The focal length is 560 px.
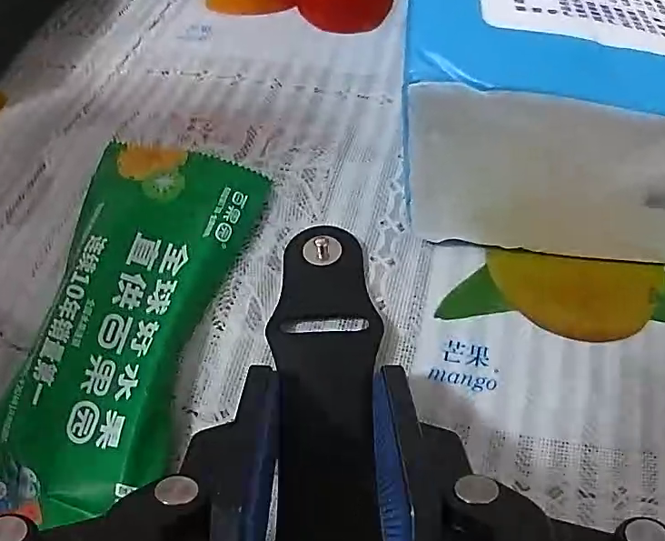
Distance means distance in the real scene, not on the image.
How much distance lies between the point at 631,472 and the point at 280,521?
0.080m

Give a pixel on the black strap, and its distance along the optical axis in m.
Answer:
(325,322), 0.135 m

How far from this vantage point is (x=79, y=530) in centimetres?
7.1

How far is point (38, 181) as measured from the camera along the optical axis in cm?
17.2

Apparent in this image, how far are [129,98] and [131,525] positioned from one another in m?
0.167

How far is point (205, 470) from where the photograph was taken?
0.086m

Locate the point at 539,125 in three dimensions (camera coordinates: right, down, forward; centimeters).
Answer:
(4.3, -3.0, 10.9)

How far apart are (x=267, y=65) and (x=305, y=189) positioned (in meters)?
0.066

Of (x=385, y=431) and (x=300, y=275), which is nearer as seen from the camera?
(x=385, y=431)

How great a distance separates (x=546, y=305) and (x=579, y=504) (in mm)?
52

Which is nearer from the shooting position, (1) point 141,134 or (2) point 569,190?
(2) point 569,190

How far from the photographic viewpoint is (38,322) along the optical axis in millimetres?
141

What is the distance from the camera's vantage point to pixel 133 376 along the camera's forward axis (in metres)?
0.125

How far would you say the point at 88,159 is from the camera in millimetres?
176

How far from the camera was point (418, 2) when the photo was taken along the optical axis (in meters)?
0.122

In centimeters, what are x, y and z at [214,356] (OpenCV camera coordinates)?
(-2.9, 2.1, 13.4)

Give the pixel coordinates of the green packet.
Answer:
(132, 341)

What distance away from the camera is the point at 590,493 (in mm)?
109
